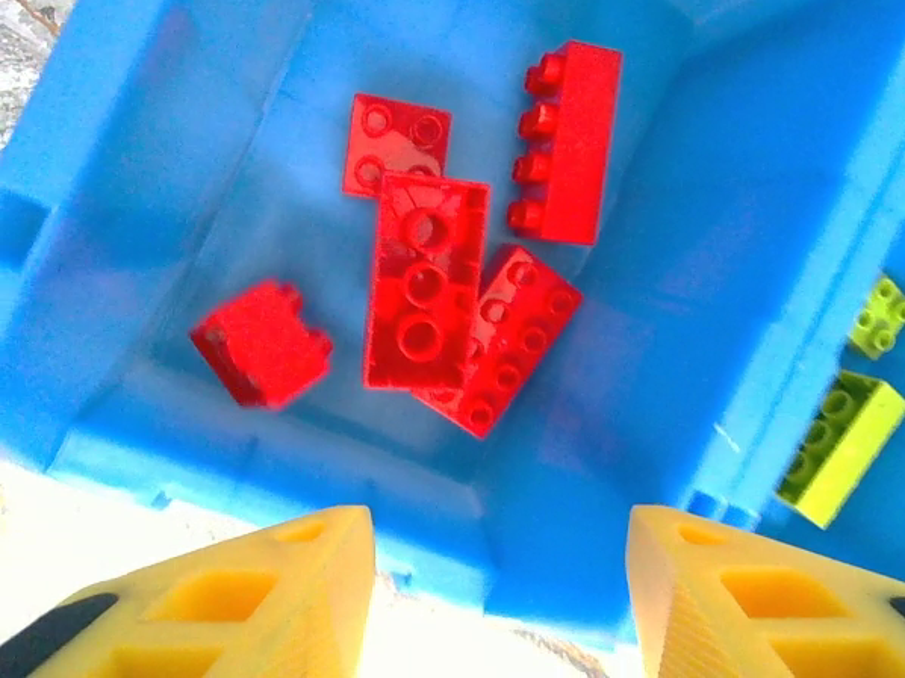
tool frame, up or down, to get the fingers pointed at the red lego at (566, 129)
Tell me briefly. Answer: Go up.
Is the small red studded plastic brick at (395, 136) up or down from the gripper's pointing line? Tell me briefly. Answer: You'd move up.
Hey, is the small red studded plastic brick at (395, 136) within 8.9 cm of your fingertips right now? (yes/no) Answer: No.
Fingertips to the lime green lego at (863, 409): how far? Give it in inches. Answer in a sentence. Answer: The gap from the gripper tips to the lime green lego at (863, 409) is around 8.4 in.
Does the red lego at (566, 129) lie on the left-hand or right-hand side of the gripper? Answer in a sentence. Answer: Relative to my fingers, the red lego at (566, 129) is on my right.
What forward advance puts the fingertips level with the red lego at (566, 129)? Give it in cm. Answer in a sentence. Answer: Depth-wise, along the approach, the red lego at (566, 129) lies in front of the fingers by 13.1 cm.
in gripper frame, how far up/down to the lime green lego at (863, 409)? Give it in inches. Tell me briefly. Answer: The gripper should go 2.7 in down.
